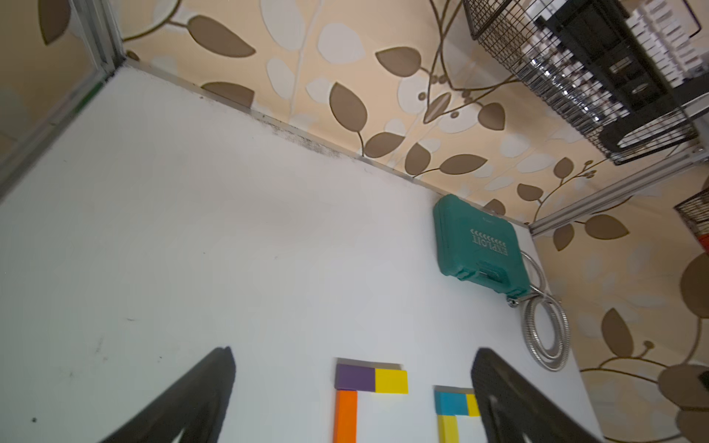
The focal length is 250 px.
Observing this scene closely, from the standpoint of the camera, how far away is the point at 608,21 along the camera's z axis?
0.260m

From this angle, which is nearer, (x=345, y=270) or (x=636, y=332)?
(x=345, y=270)

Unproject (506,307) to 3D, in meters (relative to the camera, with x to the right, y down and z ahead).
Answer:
(0.366, 0.194, 0.593)

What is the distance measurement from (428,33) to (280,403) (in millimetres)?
572

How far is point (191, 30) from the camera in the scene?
42.5cm

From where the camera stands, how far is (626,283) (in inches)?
24.87

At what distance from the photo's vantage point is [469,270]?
519mm

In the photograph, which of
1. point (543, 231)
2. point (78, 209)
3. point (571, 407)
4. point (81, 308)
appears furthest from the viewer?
point (543, 231)

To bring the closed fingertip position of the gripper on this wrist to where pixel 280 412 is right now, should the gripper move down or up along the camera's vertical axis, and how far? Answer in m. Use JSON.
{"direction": "down", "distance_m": 0.180}

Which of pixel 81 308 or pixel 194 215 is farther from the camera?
pixel 194 215

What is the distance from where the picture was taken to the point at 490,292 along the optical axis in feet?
1.940

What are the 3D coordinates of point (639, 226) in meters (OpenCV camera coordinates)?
(0.735, 0.013, 0.635)

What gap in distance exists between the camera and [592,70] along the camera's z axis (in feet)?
0.969

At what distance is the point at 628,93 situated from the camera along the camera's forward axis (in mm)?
314

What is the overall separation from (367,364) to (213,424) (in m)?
0.349

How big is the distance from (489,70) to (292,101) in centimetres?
38.6

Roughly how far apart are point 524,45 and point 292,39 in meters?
0.354

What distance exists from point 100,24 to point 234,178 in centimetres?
31.2

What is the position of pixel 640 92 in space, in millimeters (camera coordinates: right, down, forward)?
(362, -153, 312)

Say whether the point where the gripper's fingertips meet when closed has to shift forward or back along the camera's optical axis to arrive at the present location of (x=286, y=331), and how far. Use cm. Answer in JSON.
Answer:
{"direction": "forward", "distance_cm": 26.6}

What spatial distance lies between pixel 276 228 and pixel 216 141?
0.190 m

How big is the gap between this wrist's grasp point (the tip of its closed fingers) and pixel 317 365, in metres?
0.307

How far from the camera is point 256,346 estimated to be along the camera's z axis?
33.8 cm

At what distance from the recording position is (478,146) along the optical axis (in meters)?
0.594

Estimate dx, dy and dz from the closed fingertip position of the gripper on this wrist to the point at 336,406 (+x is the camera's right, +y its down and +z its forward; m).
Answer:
(-0.024, 0.192, 0.249)

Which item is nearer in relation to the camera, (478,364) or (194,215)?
(478,364)

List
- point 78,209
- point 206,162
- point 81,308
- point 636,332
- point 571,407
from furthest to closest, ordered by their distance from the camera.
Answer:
point 636,332, point 571,407, point 206,162, point 78,209, point 81,308
